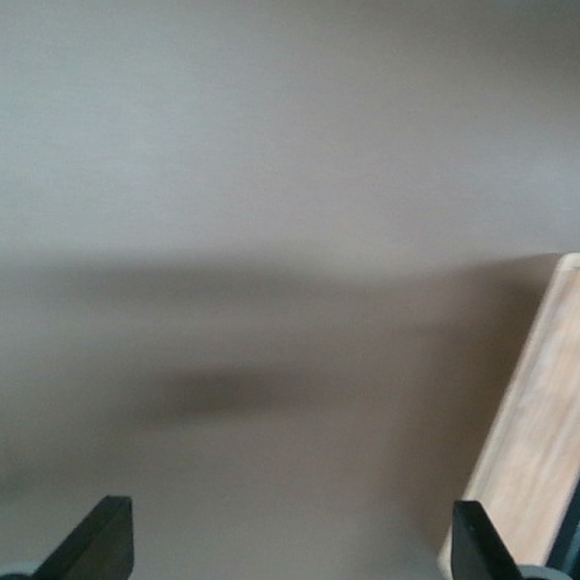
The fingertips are 0.287 m off the work surface.
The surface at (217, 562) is 0.000 m above the work surface.
